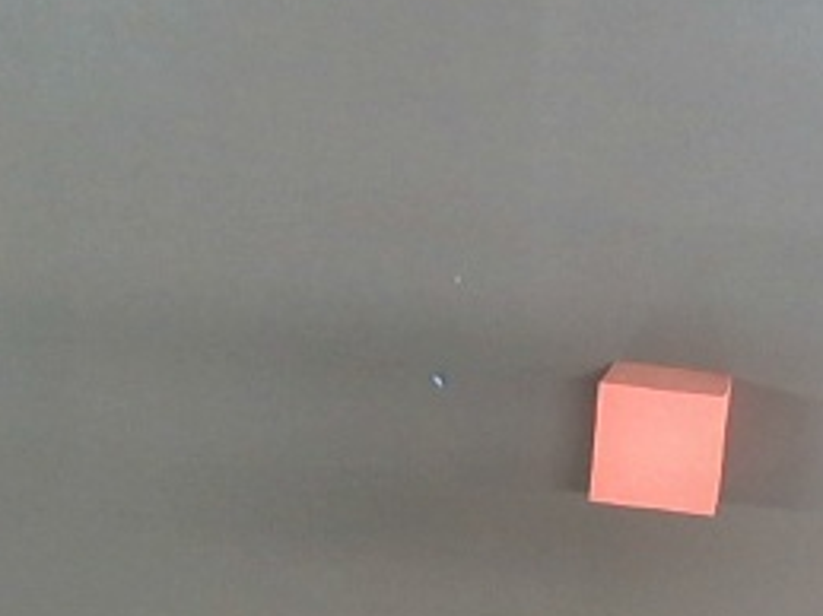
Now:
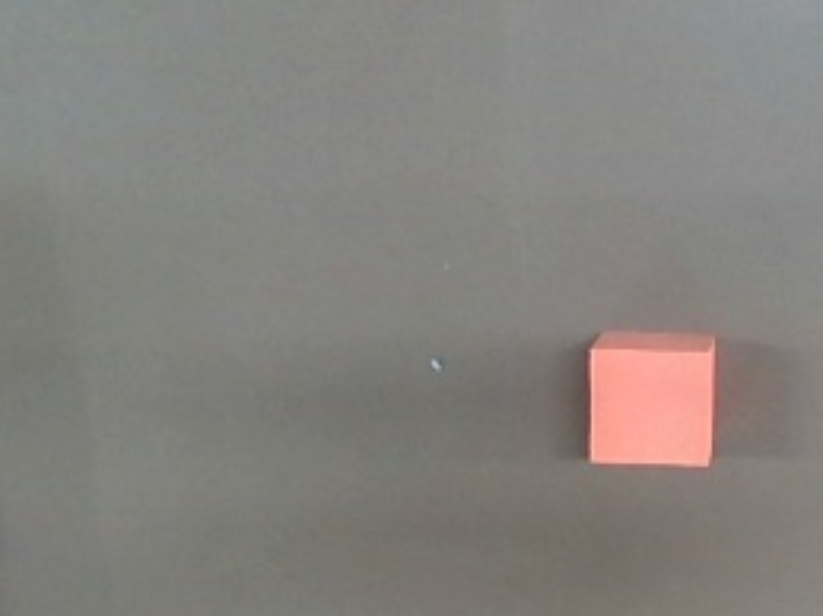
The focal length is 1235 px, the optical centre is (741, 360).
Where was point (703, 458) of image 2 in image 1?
[708, 507]
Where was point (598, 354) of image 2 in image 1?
[607, 388]
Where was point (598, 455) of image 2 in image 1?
[598, 494]
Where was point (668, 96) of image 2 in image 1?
[705, 123]
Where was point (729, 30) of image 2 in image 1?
[775, 58]
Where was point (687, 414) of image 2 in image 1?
[695, 459]
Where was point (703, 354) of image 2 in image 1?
[717, 397]
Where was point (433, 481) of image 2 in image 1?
[425, 500]
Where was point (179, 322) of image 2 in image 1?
[176, 313]
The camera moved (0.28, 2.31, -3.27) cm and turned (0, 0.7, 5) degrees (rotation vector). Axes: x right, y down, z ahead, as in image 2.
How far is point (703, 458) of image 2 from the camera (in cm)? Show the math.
In image 1: (708, 507)
Lens distortion: small
With the camera's turn undone = (708, 507) rotated by (0, -0.7, -5) degrees = (706, 510)
Shift in y = 510 - 458 = 52 px
Pixels from centre = 510 - 360 = 150 px
Depth = (focal length * move down - pixels from centre * move ahead) / shift = (1235 * 2.31 - 150 * (-3.27)) / 52 = (2852.85 - (-490.5)) / 52 = 3343.35 / 52 = 64.3 cm
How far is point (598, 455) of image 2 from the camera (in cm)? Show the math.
In image 1: (598, 494)
Lens distortion: small
With the camera's turn undone = (598, 494) rotated by (0, -0.7, -5) degrees = (595, 507)
Shift in y = 507 - 455 = 52 px
Pixels from centre = 507 - 360 = 147 px
Depth = (focal length * move down - pixels from centre * move ahead) / shift = (1235 * 2.31 - 147 * (-3.27)) / 52 = (2852.85 - (-480.69)) / 52 = 3333.54 / 52 = 64.1 cm
